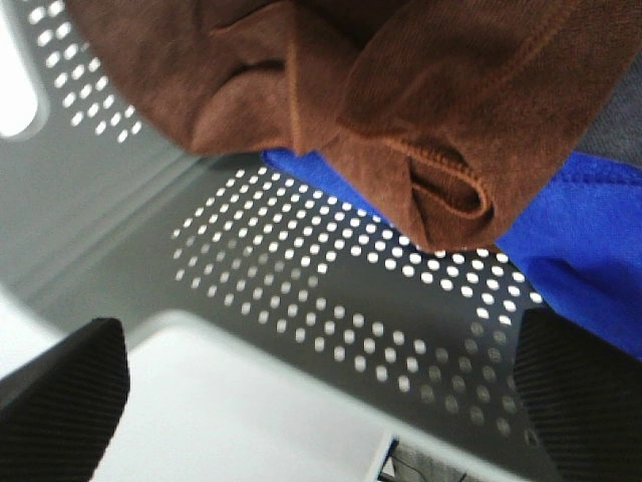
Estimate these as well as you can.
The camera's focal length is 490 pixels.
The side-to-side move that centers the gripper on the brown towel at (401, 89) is 3.0 centimeters to the right.
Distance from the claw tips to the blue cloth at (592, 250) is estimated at 16.1 centimeters.
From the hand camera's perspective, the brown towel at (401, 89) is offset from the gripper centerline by 5.3 centimeters up.
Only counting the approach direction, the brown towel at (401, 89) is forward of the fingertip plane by 7.9 centimeters.
